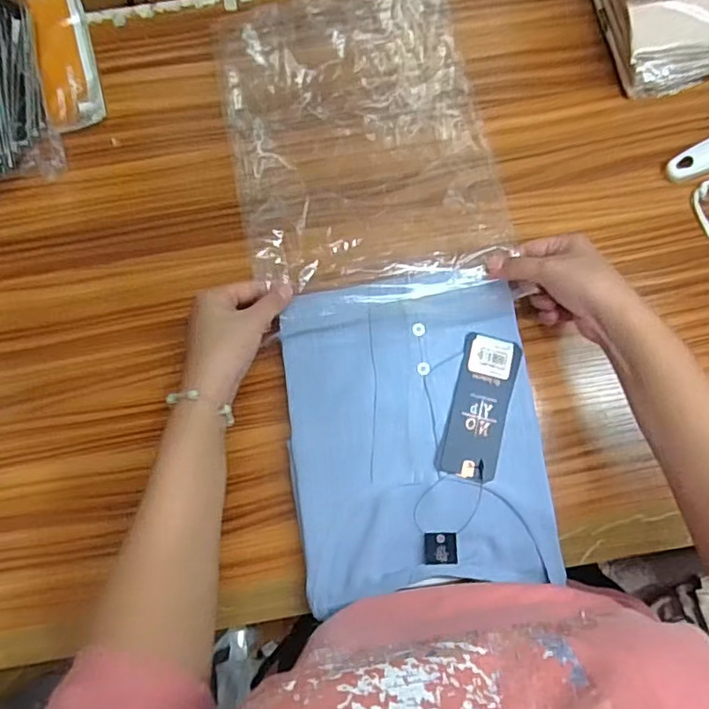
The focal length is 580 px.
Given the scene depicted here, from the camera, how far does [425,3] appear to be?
54.9cm

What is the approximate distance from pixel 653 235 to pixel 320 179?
315 mm

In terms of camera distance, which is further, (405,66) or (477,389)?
(405,66)

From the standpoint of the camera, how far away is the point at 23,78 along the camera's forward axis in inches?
21.69

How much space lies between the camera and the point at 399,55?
54.7 centimetres

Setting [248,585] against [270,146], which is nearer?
[248,585]

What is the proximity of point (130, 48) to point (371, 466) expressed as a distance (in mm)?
483

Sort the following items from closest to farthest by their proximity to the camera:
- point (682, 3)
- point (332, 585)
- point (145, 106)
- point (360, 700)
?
point (360, 700)
point (332, 585)
point (682, 3)
point (145, 106)

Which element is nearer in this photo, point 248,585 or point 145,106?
point 248,585

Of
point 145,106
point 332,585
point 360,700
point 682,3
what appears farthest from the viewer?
point 145,106

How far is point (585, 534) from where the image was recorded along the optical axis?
0.499 metres

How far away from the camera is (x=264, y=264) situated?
1.632ft

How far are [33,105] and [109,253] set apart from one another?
0.148 m

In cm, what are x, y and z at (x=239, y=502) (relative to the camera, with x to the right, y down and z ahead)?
(-9.8, 12.7, 50.3)

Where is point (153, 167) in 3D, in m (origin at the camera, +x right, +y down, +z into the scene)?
(-0.197, -0.183, 0.588)

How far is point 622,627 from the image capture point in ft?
0.859

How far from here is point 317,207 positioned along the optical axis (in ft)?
1.693

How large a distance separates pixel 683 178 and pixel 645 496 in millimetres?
298

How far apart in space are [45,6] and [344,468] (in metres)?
0.537

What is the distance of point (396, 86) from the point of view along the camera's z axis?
0.544m

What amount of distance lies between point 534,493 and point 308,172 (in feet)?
1.109

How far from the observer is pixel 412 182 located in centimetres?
52.1

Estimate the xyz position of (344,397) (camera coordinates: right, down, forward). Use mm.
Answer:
(-8, 37, 496)
